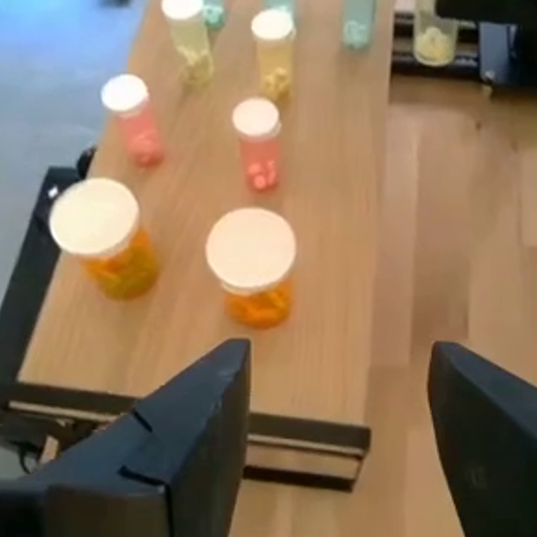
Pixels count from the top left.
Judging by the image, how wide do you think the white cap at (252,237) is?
4.6 centimetres
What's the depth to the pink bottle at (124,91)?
37.2 centimetres
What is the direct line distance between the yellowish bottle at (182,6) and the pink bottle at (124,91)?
7.6 centimetres
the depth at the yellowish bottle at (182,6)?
39.7 centimetres
